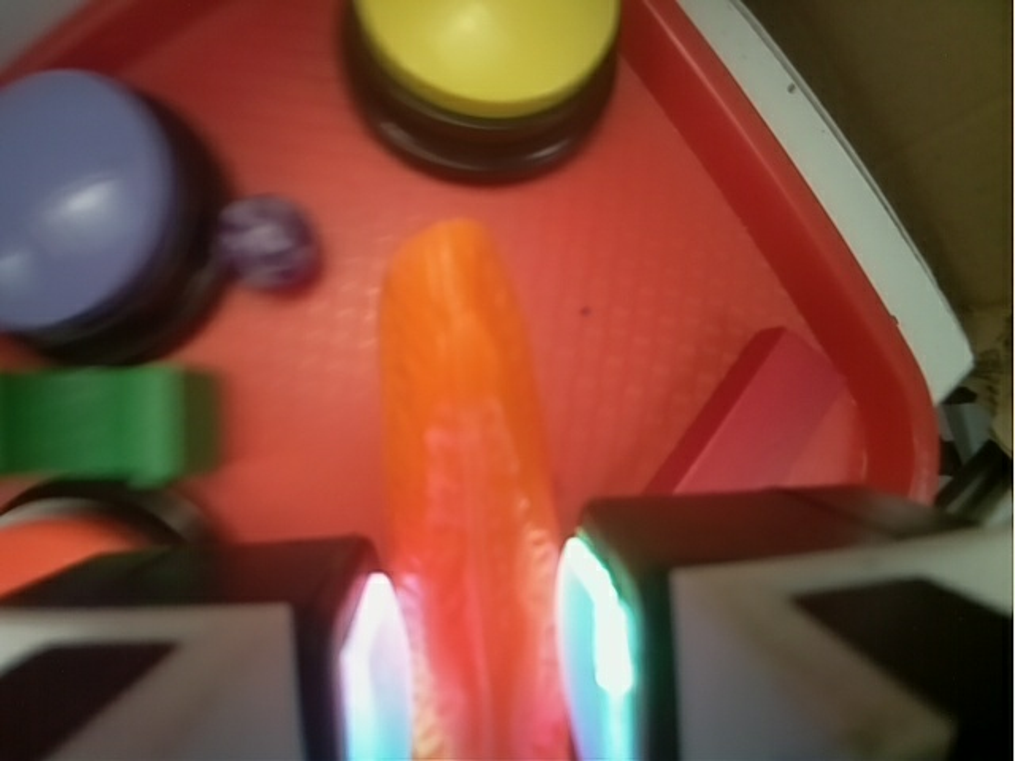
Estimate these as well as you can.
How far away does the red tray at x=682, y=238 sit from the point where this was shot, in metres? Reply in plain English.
The red tray at x=682, y=238 is at a depth of 0.177 m.
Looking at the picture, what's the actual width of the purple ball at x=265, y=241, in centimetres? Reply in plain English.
In reality, the purple ball at x=265, y=241 is 2.6 cm wide.
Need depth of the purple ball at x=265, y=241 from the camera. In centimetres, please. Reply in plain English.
Seen from the camera, the purple ball at x=265, y=241 lies at a depth of 13.6 cm.
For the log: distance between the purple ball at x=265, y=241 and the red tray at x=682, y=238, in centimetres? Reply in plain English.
A straight line from the purple ball at x=265, y=241 to the red tray at x=682, y=238 would be 13.3 cm long.
